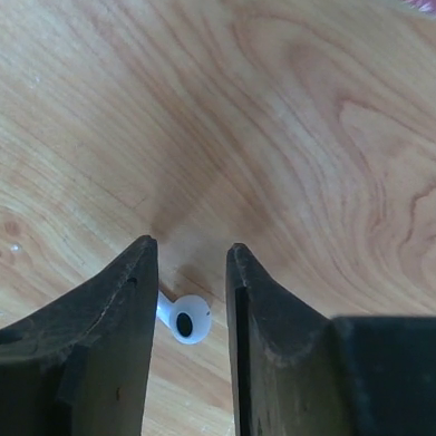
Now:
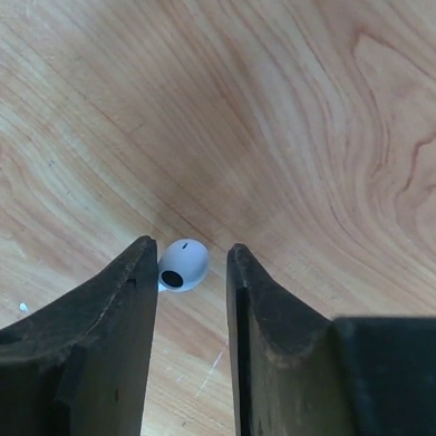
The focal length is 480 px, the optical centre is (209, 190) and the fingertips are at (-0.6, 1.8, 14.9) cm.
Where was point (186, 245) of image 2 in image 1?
[193, 301]
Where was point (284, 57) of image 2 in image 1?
[272, 128]
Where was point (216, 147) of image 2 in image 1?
[216, 214]
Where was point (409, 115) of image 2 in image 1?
[402, 171]
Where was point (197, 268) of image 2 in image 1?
[204, 319]
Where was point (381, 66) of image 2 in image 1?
[368, 128]
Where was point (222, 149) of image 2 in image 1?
[221, 216]
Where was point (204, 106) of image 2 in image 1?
[200, 178]
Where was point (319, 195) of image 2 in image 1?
[321, 252]
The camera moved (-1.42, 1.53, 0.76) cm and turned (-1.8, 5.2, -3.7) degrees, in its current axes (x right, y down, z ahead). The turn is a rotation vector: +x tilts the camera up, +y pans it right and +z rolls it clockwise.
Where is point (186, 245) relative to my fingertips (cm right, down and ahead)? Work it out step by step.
Same point in image 1: (193, 301)
Lens distortion: small
With the camera's turn undone = (193, 301) rotated by (1.8, -5.2, 3.7) degrees = (143, 283)
Parallax in x = 143 - 186 = -43 px
Pixels from centre = 143 - 209 = -66 px
Depth = (focal length × move right - pixels from centre × move ahead) / parallax = (480 × (-1.42) - (-66) × 0.76) / (-43) = (-681.6 - (-50.16)) / (-43) = -631.44 / (-43) = 14.7 cm
Right of the camera = (x - centre x) × depth / focal length = (186 - 209) × 14.7 / 480 = -0.7 cm
Down from the camera = (y - centre y) × depth / focal length = (245 - 190) × 14.7 / 480 = 1.7 cm
Offset = (right, down, depth) - fingertips = (-0.7, 1.7, 14.7) - (-0.6, 1.8, 14.9) = (-0.1, -0.1, -0.2) cm
Would the fingertips close on that exact spot? yes
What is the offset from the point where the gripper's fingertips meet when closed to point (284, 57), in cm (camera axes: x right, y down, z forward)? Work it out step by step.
Same point in image 1: (272, 128)
Lens distortion: small
With the camera's turn undone = (272, 128) rotated by (1.8, -5.2, 3.7) degrees = (233, 116)
Parallax in y = 116 - 57 = 59 px
Pixels from centre = 116 - 190 = -74 px
Depth = (focal length × move down - pixels from centre × move ahead) / parallax = (480 × 1.53 - (-74) × 0.76) / 59 = (734.4 - (-56.24)) / 59 = 790.64 / 59 = 13.4 cm
Right of the camera = (x - centre x) × depth / focal length = (284 - 209) × 13.4 / 480 = 2.1 cm
Down from the camera = (y - centre y) × depth / focal length = (57 - 190) × 13.4 / 480 = -3.7 cm
Offset = (right, down, depth) - fingertips = (2.1, -3.7, 13.4) - (-0.6, 1.8, 14.9) = (2.7, -5.5, -1.5) cm
Would the fingertips close on that exact spot? no
